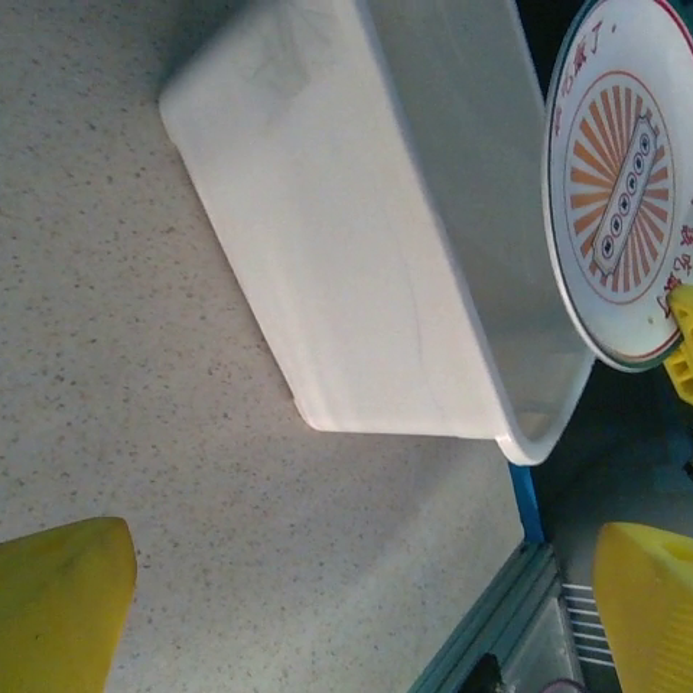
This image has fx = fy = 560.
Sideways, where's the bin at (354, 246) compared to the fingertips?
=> Left: 0.5 centimeters
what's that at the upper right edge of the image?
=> It's a round, white, plate-like object with a red rim and an orange sunburst design.
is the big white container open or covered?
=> It's open, with no lid on it.
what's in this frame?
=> A white plastic bin on a pale speckled counter, with a round white piece with an orange sunburst print at the upper right and yellow gripper fingers at the edges.
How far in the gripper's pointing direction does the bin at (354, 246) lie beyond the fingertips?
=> ~23.8 centimeters
